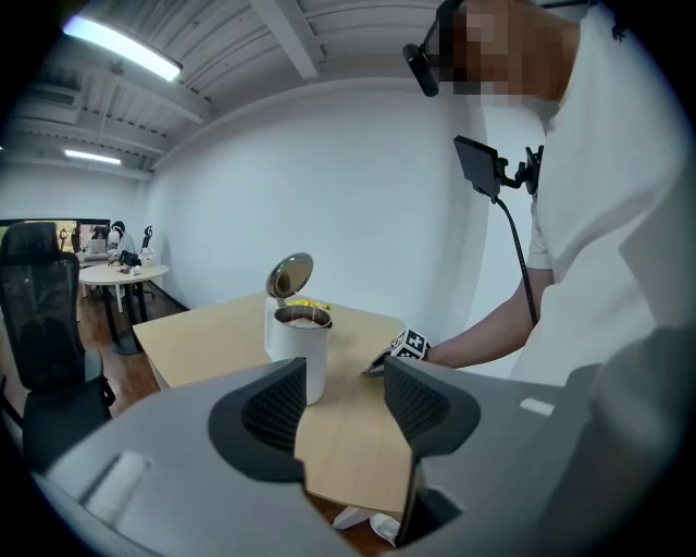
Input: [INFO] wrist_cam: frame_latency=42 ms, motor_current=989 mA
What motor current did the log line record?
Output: The log line recorded a motor current of 989 mA.
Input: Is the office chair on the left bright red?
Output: No, it's black.
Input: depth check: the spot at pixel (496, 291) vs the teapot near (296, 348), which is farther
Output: the spot at pixel (496, 291)
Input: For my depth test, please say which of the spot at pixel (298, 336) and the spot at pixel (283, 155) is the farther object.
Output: the spot at pixel (283, 155)
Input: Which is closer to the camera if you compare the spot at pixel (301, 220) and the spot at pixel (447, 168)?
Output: the spot at pixel (447, 168)
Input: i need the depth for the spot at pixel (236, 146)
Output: 1309 millimetres
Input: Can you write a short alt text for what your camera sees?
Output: A gripper's view of a white kettle with its lid open on a wooden table, with a person in a white shirt standing beside it.
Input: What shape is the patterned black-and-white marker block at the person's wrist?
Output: Roughly a cube
